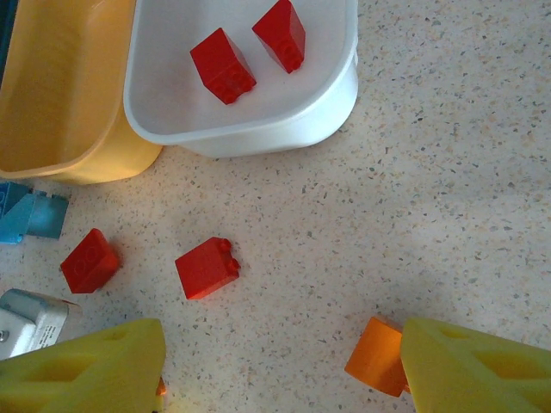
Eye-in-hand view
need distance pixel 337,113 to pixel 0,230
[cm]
33.7 centimeters

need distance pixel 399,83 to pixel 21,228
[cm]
34.6 centimeters

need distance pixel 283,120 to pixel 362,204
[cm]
7.9 centimeters

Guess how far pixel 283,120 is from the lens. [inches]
7.0 inches

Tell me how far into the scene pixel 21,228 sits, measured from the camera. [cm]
31.0 centimeters

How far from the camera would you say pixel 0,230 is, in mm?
324 millimeters

